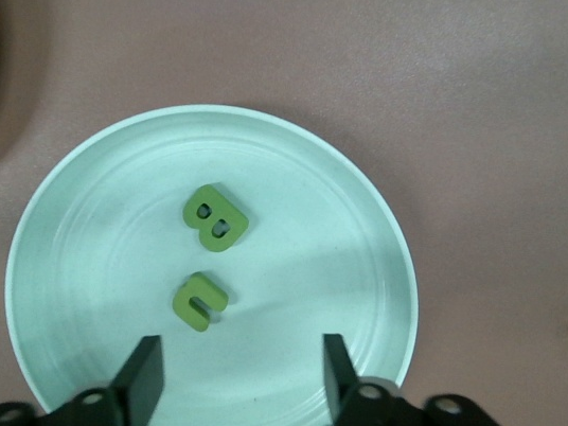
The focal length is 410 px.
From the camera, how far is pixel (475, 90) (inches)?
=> I'd say 7.9 in.
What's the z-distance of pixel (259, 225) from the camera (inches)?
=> Approximately 8.2 in.
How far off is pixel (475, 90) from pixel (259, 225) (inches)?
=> About 4.9 in.
